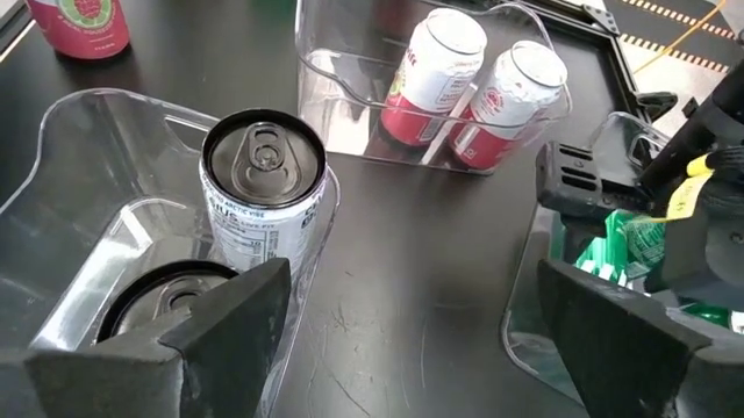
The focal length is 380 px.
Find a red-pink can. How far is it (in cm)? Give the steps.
Location: (520, 88)
Endpoints: (470, 166), (548, 47)
Span in the image = √((548 − 470)² + (166 − 47)²) = 142 px
Real span ≈ 13.1 cm
Distance = focal length × real span / span in the image = 380 × 13.1 / 142 = 35.1 cm
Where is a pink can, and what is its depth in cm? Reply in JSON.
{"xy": [81, 23], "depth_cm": 31.0}
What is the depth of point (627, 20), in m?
2.599
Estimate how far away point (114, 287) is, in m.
0.266
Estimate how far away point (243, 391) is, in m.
0.079
